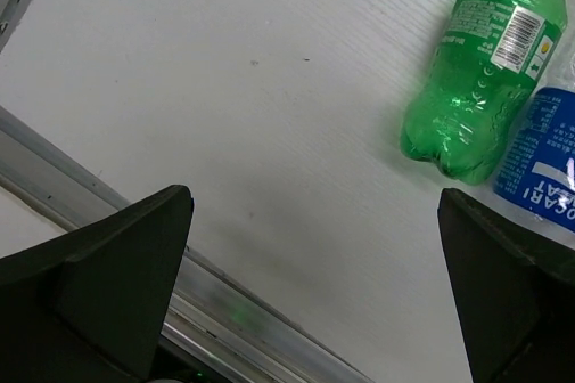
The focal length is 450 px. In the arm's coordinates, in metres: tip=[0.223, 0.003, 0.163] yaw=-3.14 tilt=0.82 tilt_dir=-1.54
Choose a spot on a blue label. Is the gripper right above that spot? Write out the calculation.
Blue label: at (573, 156)
Where the gripper would land: (328, 156)
Offset right in the picture ≈ 0.132 m
Offset up in the picture ≈ 0.007 m
Picture right, in the arm's axes = (cos(yaw), sin(yaw)) = (cos(-3.14), sin(-3.14)) = (-1.000, -0.002)
Picture up, in the arm's axes = (-sin(yaw), cos(yaw)) = (0.002, -1.000)
Move = offset right × picture right + offset up × picture up = 0.132 × (-1.000, -0.002) + 0.007 × (0.002, -1.000) = (-0.132, -0.007) m
Goal = tip + move = (0.223, 0.003) + (-0.132, -0.007) = (0.091, -0.004) m
Distance to move = √((-0.132)² + (-0.007)²) = 0.132 m
Lined up (within 0.02 m)? 0.132 ≥ 0.02, so no
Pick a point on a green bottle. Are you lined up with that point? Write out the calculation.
Green bottle: at (508, 23)
Where the gripper would land: (328, 156)
Offset right in the picture ≈ 0.094 m
Offset up in the picture ≈ 0.075 m
Picture right, in the arm's axes = (cos(yaw), sin(yaw)) = (cos(-3.14), sin(-3.14)) = (-1.000, -0.002)
Picture up, in the arm's axes = (-sin(yaw), cos(yaw)) = (0.002, -1.000)
Move = offset right × picture right + offset up × picture up = 0.094 × (-1.000, -0.002) + 0.075 × (0.002, -1.000) = (-0.094, -0.075) m
Goal = tip + move = (0.223, 0.003) + (-0.094, -0.075) = (0.129, -0.072) m
Distance to move = √((-0.094)² + (-0.075)²) = 0.120 m
Lined up (within 0.02 m)? 0.120 ≥ 0.02, so no
